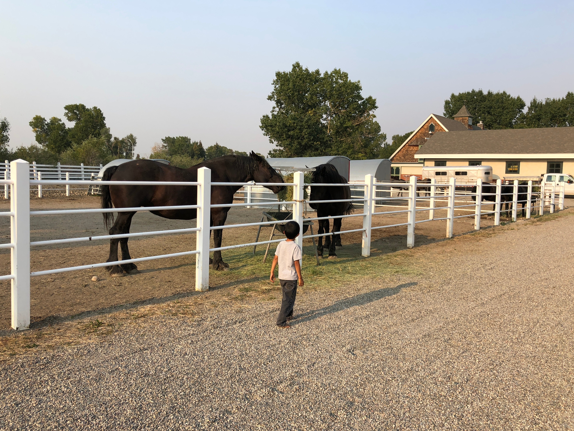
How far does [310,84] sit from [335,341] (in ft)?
135

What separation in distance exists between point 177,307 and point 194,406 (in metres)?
2.02

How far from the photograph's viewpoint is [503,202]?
1291 centimetres

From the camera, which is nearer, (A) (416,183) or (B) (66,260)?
(B) (66,260)

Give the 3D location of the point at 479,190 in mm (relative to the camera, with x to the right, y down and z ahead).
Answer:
(5419, -698, 11578)

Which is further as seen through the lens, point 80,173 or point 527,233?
point 80,173

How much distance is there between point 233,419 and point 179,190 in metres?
4.33

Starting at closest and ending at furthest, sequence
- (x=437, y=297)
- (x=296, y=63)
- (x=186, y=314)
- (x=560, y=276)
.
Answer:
(x=186, y=314), (x=437, y=297), (x=560, y=276), (x=296, y=63)

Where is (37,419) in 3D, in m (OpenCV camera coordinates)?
(-1.35, 1.10, 2.25)

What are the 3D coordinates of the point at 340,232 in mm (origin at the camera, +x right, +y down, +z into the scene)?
(937, 302, 7182)

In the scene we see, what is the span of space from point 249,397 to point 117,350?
4.13ft

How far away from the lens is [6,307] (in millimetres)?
4140

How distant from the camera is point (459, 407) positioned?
8.15 ft

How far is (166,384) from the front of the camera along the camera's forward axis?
2.68m

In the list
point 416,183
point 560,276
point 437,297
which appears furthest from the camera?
point 416,183

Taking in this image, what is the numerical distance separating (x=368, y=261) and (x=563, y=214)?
1362cm

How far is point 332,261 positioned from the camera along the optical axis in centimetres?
706

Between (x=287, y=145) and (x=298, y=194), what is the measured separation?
33945mm

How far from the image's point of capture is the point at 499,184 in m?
12.6

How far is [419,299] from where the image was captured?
4.86 m

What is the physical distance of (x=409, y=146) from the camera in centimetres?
4239

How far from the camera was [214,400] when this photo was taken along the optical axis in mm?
2488

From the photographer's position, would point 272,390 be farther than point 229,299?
No
